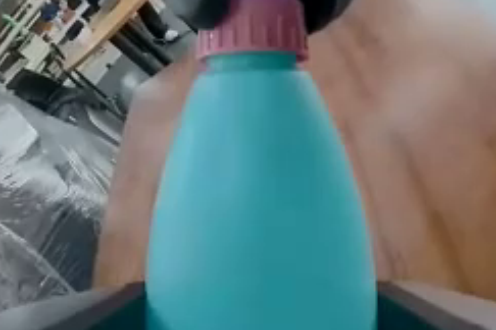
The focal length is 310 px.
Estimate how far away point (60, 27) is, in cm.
291.4
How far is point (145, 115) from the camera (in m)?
0.562
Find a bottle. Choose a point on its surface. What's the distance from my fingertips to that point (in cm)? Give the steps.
Where the fingertips would meet: pixel (284, 278), depth ≈ 11.0 cm
Bottle: pixel (260, 276), depth ≈ 6.0 cm
Forward = object depth - fingertip depth = 6.0 - 11.0 = -5.0 cm
Right of the fingertips ≈ -0.9 cm
Down from the fingertips ≈ -2.5 cm
Distance = sqrt(forward^2 + right^2 + down^2) = sqrt((-5.0)^2 + (-0.9)^2 + (-2.5)^2) = 5.7 cm
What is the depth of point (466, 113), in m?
0.241
